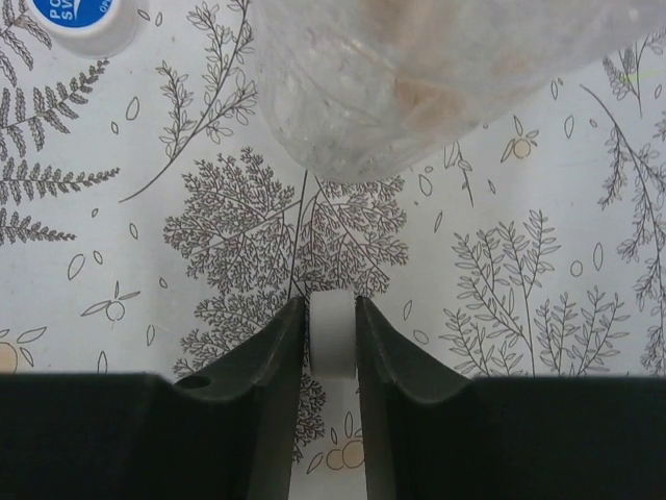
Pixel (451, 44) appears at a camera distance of 0.158 meters.
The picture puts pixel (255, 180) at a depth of 0.152 meters.
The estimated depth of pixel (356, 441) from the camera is 0.160 meters.
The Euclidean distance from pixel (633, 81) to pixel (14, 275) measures 0.254 meters.
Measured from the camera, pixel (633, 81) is 0.172 meters away.
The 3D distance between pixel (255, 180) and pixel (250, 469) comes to 0.109 meters.
